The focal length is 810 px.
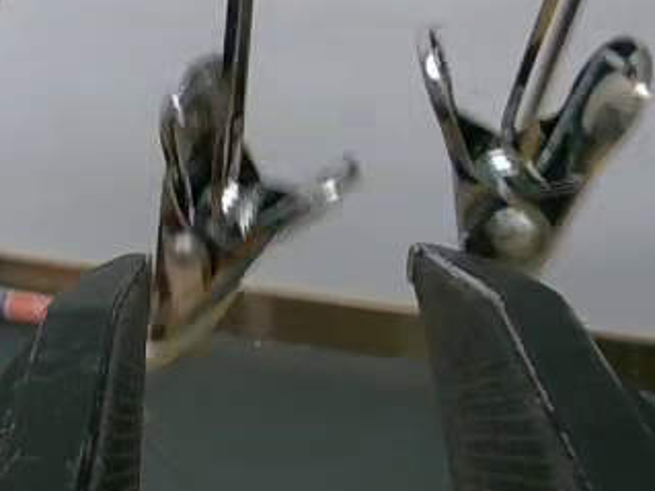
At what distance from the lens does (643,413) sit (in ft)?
0.24

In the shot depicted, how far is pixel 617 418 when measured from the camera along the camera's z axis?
72 mm

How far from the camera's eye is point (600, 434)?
0.07 m

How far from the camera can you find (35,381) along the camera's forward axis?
2.78 inches
